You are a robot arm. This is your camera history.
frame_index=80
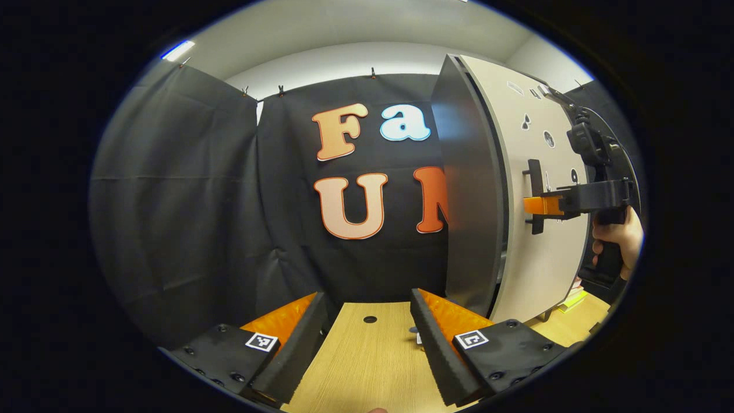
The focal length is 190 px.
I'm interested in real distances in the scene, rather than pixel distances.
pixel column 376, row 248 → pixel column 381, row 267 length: 10.3 cm.
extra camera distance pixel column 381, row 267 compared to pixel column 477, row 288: 41.5 cm.
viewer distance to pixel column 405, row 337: 50.3 cm.
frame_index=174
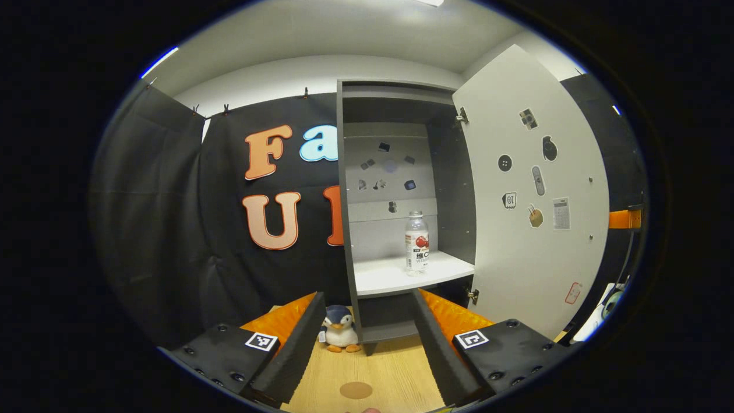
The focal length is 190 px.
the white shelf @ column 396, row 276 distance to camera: 47.0 cm.
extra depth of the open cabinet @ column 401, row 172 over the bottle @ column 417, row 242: 25.4 cm.
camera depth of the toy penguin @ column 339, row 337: 46.3 cm.
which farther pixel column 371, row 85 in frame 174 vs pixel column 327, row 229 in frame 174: Pixel column 327, row 229 in frame 174.
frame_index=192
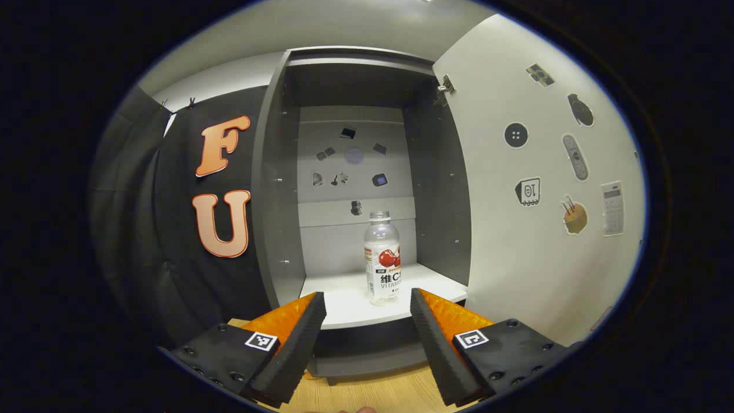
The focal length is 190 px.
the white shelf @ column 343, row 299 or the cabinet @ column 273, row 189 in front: The cabinet.
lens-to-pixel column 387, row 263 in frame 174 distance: 61.0 cm.
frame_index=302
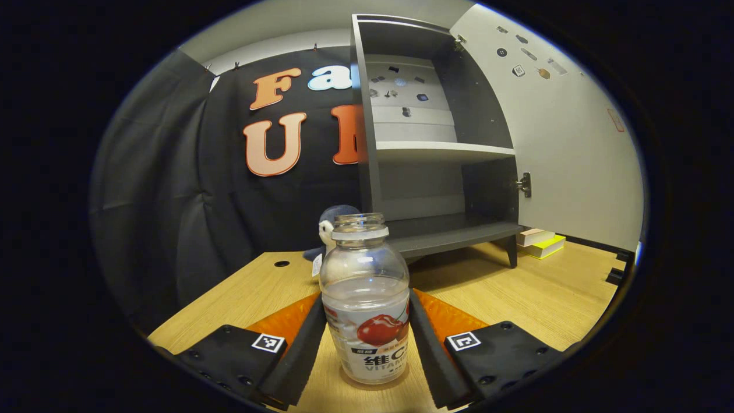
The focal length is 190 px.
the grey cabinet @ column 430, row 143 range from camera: 29.4 cm.
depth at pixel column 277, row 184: 72.4 cm.
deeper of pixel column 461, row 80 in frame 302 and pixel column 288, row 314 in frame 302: Pixel column 461, row 80 in frame 302.
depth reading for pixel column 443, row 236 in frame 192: 41.5 cm.
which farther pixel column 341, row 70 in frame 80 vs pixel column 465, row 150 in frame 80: Pixel column 341, row 70 in frame 80.
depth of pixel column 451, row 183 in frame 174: 59.7 cm.
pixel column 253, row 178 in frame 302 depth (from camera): 72.1 cm.
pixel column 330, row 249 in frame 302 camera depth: 38.2 cm.
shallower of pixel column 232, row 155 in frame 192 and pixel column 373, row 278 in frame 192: Pixel column 373, row 278 in frame 192.
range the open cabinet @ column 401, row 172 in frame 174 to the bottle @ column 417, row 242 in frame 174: 36.5 cm.
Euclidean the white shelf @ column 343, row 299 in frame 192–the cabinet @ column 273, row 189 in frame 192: 27.7 cm.
